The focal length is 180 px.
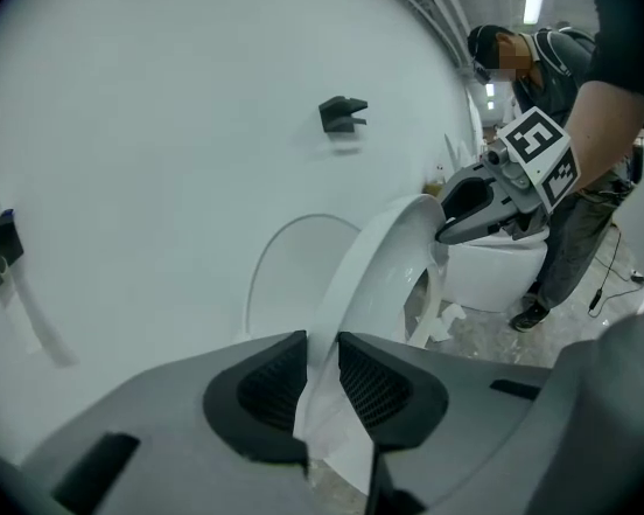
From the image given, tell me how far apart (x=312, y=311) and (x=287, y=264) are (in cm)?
9.0

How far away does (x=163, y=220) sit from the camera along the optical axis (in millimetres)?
344

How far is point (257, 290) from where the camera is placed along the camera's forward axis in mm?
225

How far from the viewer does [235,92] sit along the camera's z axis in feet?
1.138

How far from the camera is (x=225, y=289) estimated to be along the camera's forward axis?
0.482 meters

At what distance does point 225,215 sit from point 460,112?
3.472 m

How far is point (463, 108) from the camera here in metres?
1.970

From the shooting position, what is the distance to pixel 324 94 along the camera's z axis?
510mm

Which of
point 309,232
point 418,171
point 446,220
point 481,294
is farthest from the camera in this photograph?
point 418,171

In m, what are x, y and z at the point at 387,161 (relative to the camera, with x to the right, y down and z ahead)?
(0.350, -0.506, 0.825)

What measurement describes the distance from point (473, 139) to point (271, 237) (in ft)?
15.718

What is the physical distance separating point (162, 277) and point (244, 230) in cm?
25.8

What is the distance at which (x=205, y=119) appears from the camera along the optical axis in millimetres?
333

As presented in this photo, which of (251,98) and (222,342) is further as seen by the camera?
(222,342)

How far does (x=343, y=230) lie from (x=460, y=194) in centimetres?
19.3

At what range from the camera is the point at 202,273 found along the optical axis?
43.6cm

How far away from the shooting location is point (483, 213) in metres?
0.154

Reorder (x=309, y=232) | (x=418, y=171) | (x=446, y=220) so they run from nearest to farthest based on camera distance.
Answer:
(x=446, y=220) → (x=309, y=232) → (x=418, y=171)

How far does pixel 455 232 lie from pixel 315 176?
51.4 cm

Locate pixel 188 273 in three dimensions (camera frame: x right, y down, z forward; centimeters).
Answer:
(-36.1, 4.8, 41.2)

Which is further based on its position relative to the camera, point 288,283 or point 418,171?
point 418,171

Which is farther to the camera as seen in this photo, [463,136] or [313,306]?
[463,136]

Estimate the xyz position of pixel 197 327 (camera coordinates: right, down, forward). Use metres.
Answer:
(-0.371, 0.214, 0.450)
